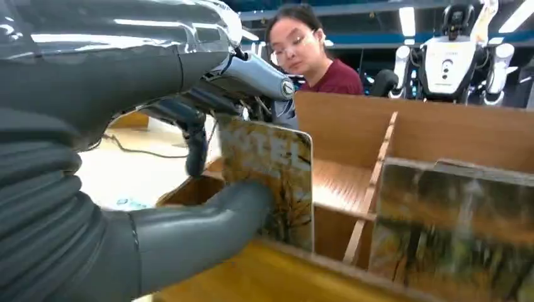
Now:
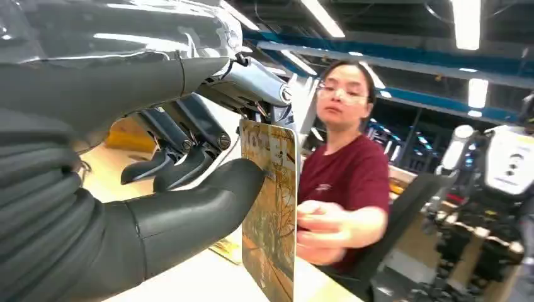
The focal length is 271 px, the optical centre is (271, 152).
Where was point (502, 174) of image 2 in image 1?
[439, 79]
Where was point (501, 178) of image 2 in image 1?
[439, 83]
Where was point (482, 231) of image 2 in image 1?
hidden
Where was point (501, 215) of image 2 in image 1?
hidden
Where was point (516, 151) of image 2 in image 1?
[445, 57]
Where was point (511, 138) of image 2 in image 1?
[440, 47]
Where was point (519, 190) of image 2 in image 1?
[453, 89]
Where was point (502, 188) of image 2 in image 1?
[441, 91]
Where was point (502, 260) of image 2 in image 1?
hidden
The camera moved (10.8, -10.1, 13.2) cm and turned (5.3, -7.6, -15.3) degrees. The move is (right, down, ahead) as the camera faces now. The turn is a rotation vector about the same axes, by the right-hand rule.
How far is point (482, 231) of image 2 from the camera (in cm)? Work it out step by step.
Match in image 1: hidden, so can't triangulate
Estimated depth: about 155.6 cm
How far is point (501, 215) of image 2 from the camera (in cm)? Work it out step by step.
Match in image 1: hidden, so can't triangulate
Estimated depth: about 150.4 cm
